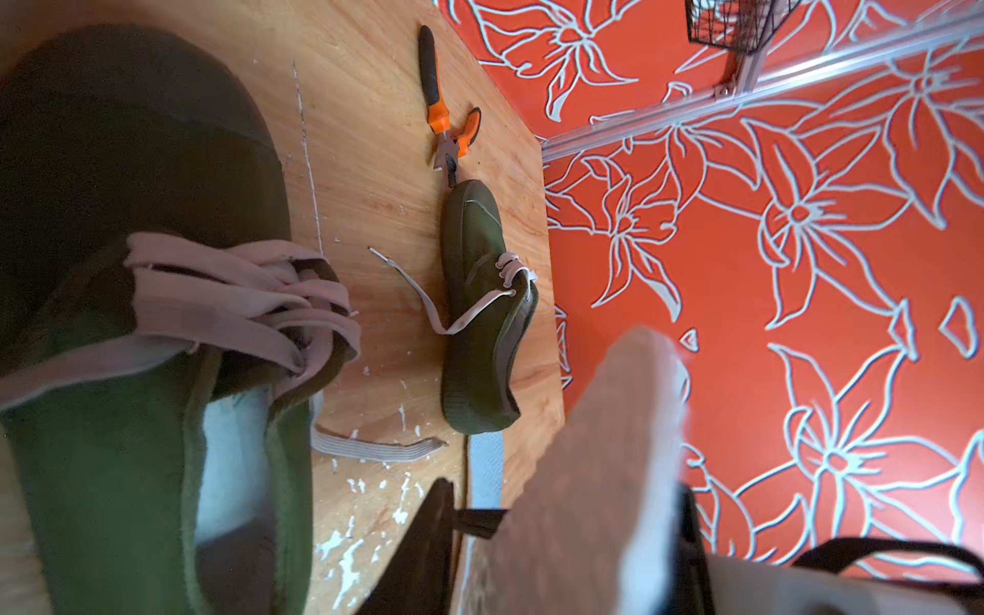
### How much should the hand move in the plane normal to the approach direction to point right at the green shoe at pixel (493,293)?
0.3 centimeters left and 4.8 centimeters down

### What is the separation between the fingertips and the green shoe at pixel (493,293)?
roughly 22.1 centimeters

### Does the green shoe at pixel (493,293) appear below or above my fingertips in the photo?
above

